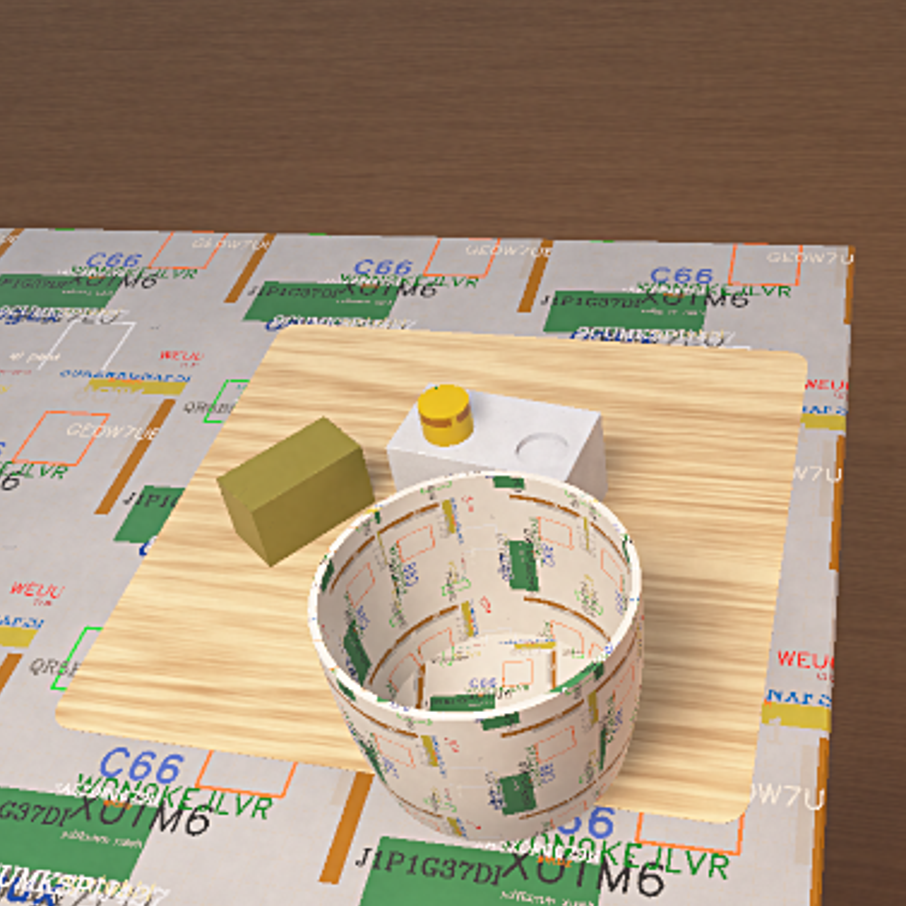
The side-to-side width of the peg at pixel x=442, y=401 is 0.031 m.
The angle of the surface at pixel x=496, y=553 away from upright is 4 degrees.
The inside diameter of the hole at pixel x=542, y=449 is 0.031 m.
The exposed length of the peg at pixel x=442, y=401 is 0.022 m.
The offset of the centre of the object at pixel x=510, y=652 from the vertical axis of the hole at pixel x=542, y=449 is 0.153 m.
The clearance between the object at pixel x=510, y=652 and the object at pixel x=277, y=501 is 0.118 m.
